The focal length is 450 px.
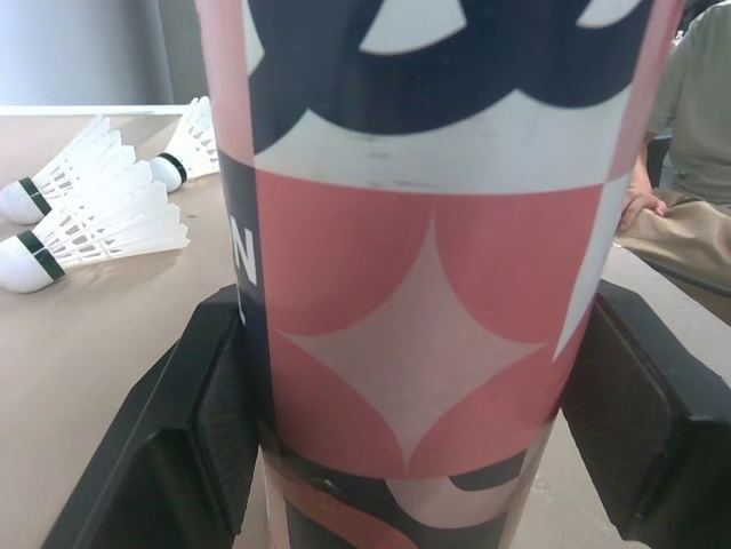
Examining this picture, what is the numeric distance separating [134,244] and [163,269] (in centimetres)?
1.8

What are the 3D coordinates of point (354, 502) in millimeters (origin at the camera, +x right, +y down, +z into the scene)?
(-2, 33, 64)

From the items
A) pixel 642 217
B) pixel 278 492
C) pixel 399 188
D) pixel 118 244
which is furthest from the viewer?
pixel 642 217

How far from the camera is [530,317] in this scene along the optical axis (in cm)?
5.6

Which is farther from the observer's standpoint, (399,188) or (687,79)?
(687,79)

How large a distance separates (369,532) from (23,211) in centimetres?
28.6

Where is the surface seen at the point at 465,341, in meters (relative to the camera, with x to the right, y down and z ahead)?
(0.012, 0.009, 0.055)

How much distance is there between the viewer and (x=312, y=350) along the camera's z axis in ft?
0.188

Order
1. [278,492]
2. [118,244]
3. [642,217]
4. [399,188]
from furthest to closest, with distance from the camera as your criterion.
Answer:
[642,217], [118,244], [278,492], [399,188]

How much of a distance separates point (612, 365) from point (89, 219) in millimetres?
214

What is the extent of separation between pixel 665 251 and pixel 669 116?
35.9cm

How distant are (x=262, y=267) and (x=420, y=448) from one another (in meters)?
0.032

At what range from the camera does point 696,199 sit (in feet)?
2.809

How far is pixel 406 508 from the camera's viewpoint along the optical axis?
2.47 inches

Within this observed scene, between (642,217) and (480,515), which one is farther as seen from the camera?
(642,217)

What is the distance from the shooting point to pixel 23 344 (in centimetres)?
16.7

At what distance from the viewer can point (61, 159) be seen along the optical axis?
0.265 m

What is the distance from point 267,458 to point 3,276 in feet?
0.620

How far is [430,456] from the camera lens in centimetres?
6.0

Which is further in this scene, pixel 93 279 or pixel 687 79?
pixel 687 79

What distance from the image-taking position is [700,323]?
18.8cm

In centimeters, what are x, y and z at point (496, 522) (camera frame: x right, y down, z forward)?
(2.1, 4.0, 7.1)

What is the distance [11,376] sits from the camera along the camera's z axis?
151 mm
